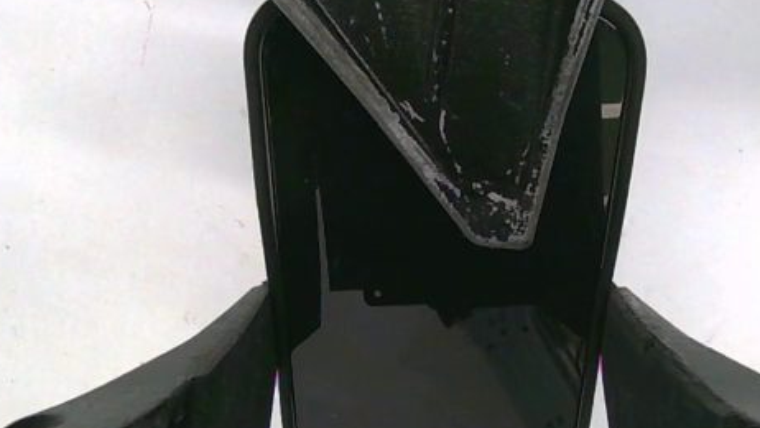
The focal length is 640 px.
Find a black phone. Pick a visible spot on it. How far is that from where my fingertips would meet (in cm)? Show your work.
Where the fingertips would meet: at (446, 297), depth ≈ 14.9 cm
Black phone: at (440, 354), depth ≈ 14.6 cm
Forward = object depth − fingertip depth = 14.6 − 14.9 = -0.3 cm
Right of the fingertips ≈ -0.2 cm
Down from the fingertips ≈ 1.3 cm
Distance = √(forward² + right² + down²) = √((-0.3)² + (-0.2)² + 1.3²) = 1.3 cm
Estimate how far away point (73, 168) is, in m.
0.342
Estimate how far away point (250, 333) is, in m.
0.117
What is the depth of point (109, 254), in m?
0.334
